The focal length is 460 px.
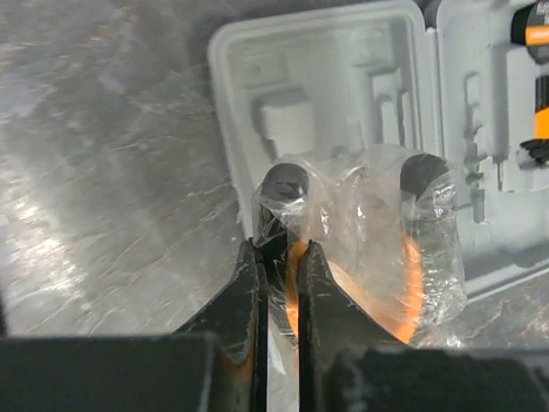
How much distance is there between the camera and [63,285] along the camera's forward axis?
0.799 ft

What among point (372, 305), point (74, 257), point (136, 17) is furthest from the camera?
point (74, 257)

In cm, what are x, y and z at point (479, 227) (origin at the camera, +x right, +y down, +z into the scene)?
(14.9, 1.5, 32.9)

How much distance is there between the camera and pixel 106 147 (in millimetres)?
232

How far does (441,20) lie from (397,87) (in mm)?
49

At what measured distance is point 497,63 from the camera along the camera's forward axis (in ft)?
0.972

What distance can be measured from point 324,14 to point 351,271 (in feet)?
0.517

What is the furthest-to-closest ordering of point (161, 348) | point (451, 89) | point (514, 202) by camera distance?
point (514, 202), point (451, 89), point (161, 348)

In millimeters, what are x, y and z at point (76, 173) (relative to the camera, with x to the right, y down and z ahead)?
(-98, -16, 231)

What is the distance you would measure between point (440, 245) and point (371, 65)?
14.9cm

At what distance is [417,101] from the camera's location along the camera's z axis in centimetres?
26.4

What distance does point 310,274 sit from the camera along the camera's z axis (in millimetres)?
114

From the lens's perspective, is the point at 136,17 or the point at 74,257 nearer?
the point at 136,17

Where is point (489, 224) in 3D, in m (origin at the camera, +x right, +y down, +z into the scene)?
(0.158, 0.014, 0.331)

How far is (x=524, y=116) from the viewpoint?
30.0 cm

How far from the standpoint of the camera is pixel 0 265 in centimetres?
23.1

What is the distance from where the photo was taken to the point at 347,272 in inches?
6.18

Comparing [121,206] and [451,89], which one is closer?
[121,206]

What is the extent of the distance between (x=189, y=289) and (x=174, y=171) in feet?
0.228

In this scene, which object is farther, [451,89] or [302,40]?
[451,89]

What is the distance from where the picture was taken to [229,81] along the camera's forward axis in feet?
0.774

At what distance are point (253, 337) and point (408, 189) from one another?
0.085 meters

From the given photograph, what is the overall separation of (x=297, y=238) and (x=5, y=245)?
0.166 meters
